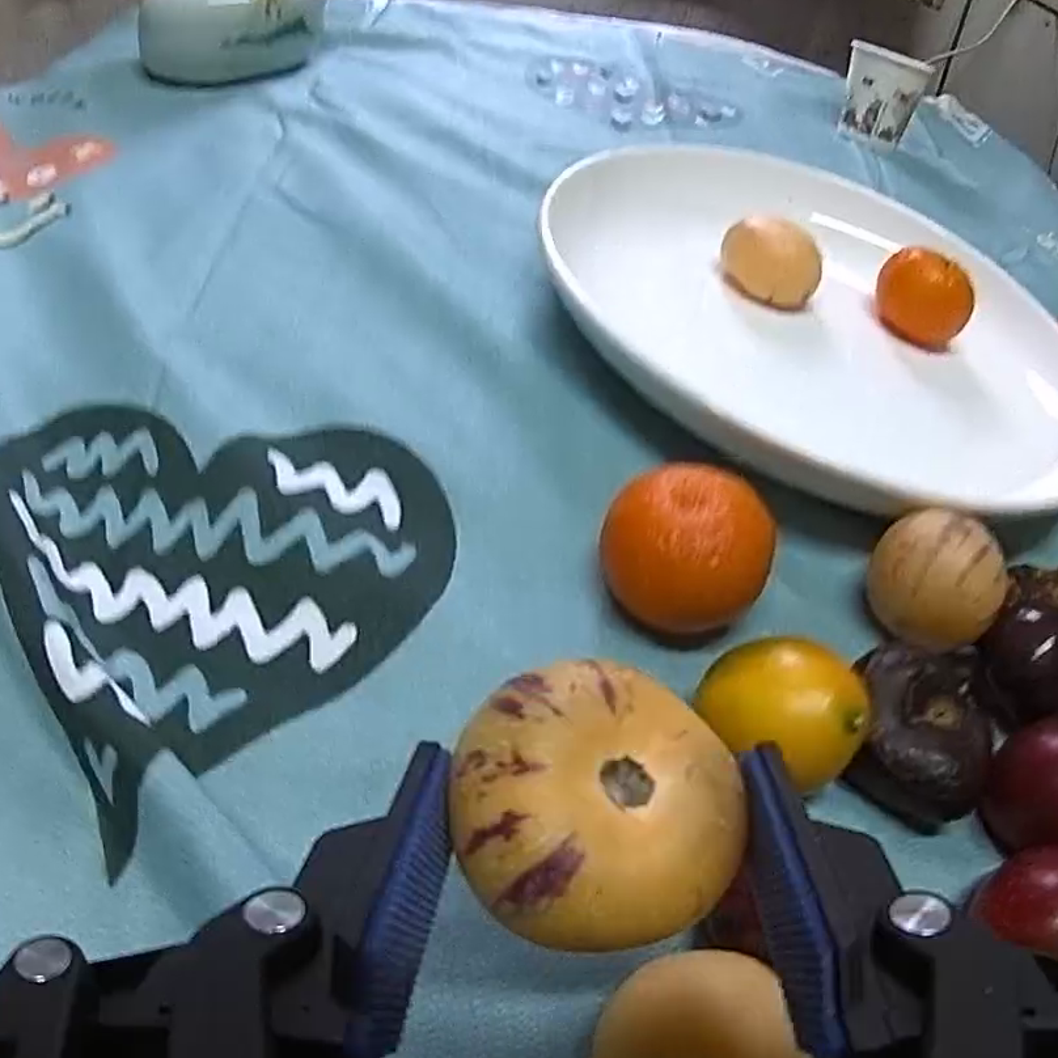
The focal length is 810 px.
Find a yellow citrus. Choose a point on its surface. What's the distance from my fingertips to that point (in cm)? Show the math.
Where the fingertips would meet: pixel (592, 765), depth ≈ 13.1 cm
Yellow citrus: pixel (786, 710), depth ≈ 16.6 cm
Ahead = object depth - fingertip depth = 16.6 - 13.1 = 3.5 cm
Right of the fingertips ≈ 4.1 cm
Down from the fingertips ≈ -0.2 cm
Distance = √(ahead² + right² + down²) = √(3.5² + 4.1² + (-0.2)²) = 5.4 cm
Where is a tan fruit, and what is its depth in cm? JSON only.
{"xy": [697, 1048], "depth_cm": 12.0}
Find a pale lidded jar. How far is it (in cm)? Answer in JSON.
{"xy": [229, 13], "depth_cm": 39.0}
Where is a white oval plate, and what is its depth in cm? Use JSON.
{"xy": [989, 458], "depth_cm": 29.6}
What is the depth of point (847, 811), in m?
0.186
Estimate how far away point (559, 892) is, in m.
0.099
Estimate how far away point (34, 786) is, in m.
0.145
